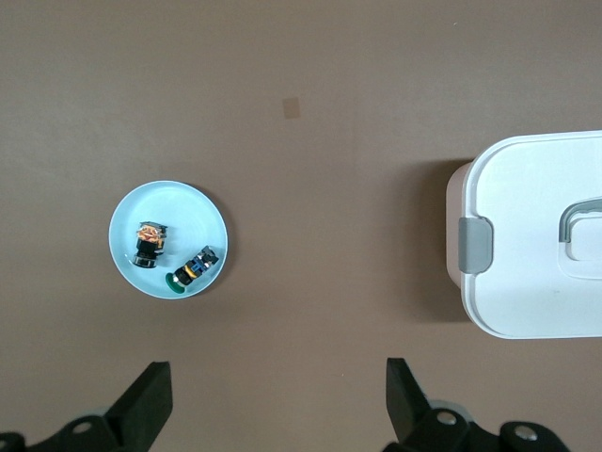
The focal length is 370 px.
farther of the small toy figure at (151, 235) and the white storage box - the small toy figure
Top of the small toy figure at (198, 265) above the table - 3.7 cm
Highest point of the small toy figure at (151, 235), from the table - 3.3 cm
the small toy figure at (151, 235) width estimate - 3.6 cm
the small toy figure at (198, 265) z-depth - 54.3 cm
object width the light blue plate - 18.6 cm
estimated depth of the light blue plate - 56.9 cm
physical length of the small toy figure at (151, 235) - 6.9 cm
